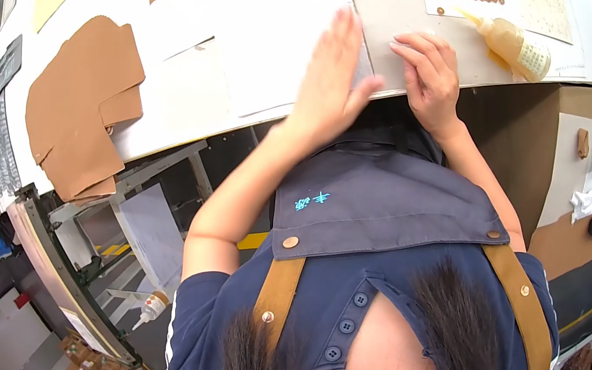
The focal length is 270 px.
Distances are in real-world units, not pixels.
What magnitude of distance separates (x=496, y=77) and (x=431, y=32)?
12.2cm

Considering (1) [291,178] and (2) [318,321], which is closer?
(2) [318,321]

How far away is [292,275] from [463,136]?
0.292 meters

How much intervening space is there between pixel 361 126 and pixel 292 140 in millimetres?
201

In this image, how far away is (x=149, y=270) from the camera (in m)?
0.691

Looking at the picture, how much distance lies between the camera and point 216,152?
1203 millimetres

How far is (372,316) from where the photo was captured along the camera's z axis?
0.188 m

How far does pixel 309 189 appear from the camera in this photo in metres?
0.297

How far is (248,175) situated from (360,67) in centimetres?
20.3

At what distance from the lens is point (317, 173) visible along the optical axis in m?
0.331

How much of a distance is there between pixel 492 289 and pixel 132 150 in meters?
0.557

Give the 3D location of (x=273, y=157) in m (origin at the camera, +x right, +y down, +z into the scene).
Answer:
(-0.027, -0.033, 0.311)

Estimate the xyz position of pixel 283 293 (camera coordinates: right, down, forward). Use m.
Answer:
(-0.010, 0.092, 0.213)

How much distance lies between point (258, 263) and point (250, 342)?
8.2cm

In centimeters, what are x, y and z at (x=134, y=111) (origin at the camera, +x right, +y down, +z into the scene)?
(-27.6, -12.4, 38.1)

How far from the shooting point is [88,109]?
0.378 m

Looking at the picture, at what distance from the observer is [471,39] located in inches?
10.77

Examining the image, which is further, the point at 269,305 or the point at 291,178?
the point at 291,178

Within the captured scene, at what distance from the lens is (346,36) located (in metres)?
0.263

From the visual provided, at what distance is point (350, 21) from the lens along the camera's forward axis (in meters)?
0.257
